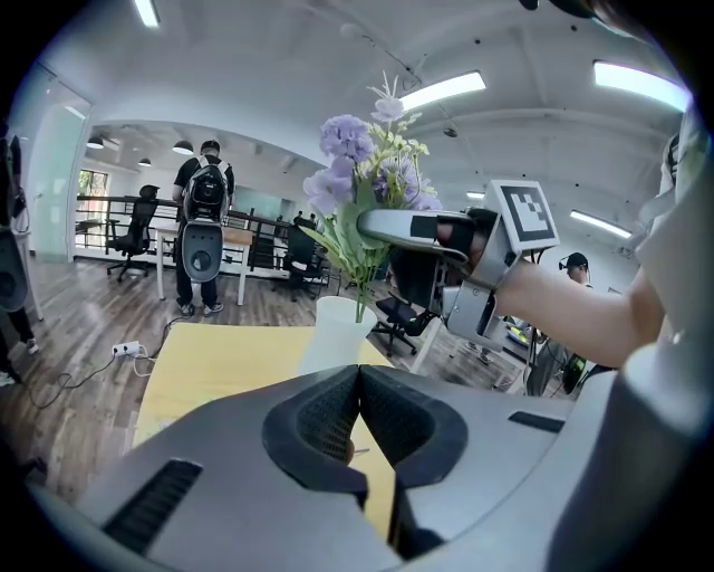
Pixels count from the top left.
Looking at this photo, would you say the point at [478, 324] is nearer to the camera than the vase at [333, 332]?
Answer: Yes.
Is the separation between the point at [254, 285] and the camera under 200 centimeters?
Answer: No.
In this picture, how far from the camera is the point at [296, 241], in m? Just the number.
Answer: 2.587
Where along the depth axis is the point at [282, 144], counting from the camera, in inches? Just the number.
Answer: 88.9
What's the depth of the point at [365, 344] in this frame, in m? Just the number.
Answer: 0.624
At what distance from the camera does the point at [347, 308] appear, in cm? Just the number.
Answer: 24.6
